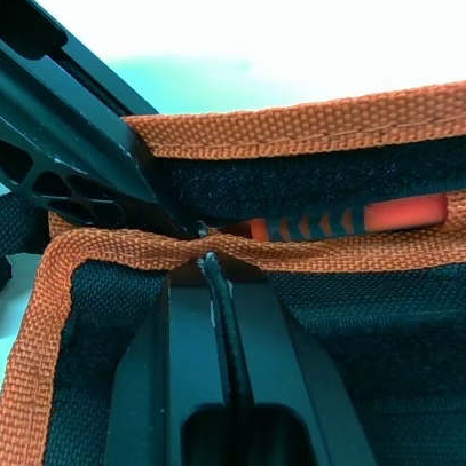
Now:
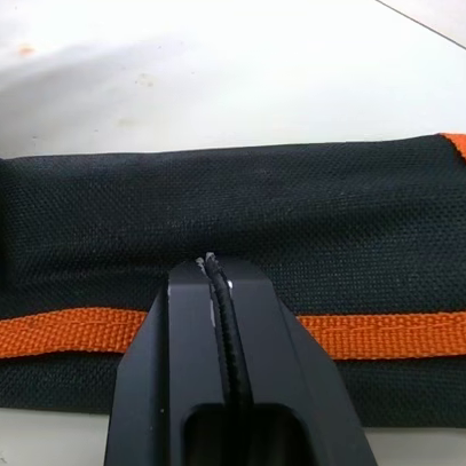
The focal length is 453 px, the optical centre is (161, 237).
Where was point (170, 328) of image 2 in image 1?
on the gripper
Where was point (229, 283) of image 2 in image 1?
on the gripper
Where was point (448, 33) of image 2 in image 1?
out of view
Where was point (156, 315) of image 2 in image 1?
on the gripper
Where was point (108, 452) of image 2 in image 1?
on the gripper
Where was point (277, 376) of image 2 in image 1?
on the gripper
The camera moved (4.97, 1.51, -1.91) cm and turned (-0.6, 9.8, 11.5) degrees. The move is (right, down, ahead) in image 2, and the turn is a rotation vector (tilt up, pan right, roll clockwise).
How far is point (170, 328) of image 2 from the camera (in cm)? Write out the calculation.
In image 1: it moves with the camera, so can't triangulate
Estimated depth ≈ 6.8 cm
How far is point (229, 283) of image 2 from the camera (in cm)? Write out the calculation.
In image 1: it moves with the camera, so can't triangulate
Estimated depth ≈ 7.7 cm
